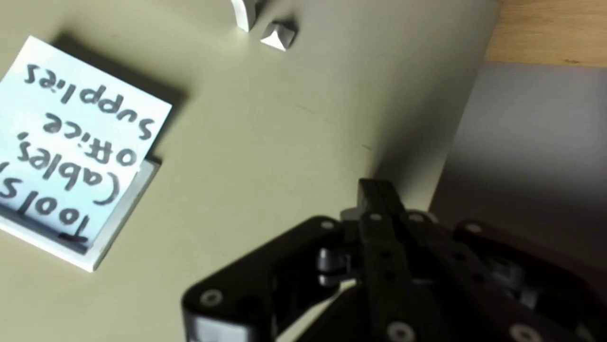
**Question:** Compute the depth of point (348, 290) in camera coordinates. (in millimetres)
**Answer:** Somewhere near 94 mm.

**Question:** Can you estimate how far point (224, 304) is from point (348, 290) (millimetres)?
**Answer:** roughly 32 mm

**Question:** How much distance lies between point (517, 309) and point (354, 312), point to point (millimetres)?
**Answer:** Around 36 mm.

